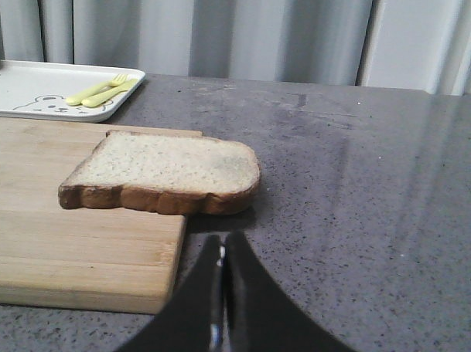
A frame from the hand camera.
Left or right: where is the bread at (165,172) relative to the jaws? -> left
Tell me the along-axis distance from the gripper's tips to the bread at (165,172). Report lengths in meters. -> 0.165
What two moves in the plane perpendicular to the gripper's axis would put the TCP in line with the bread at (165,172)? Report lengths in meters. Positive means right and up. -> [-0.046, -0.039]
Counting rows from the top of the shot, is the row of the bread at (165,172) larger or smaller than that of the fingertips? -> smaller
